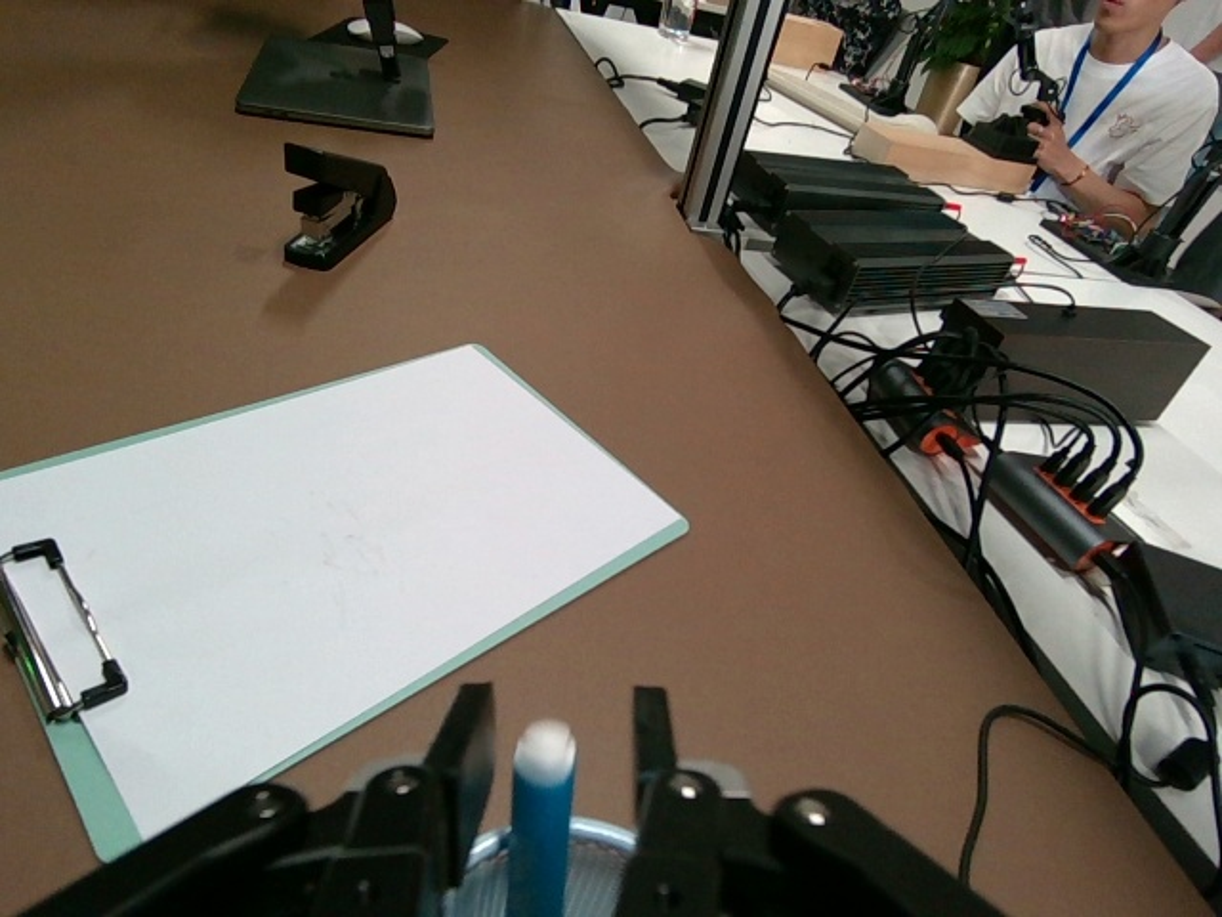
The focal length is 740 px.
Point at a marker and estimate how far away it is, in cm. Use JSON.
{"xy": [545, 812], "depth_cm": 15.7}
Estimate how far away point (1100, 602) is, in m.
0.481
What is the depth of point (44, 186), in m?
0.594
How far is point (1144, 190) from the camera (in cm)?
164.8
